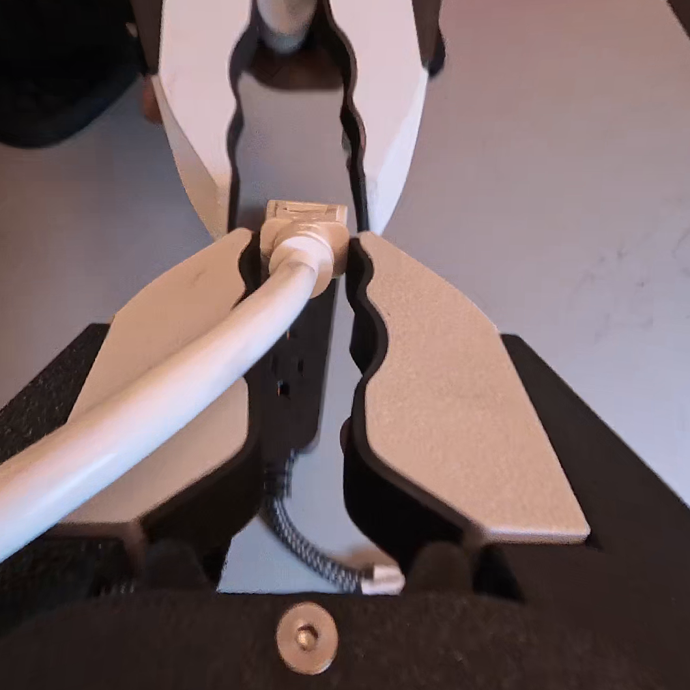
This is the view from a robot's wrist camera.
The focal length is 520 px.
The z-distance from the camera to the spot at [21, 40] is 298 mm.
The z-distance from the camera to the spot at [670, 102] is 348 mm.
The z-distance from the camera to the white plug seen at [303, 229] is 121 mm.
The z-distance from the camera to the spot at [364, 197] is 157 mm.
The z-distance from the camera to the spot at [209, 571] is 249 mm.
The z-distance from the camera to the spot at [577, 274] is 305 mm.
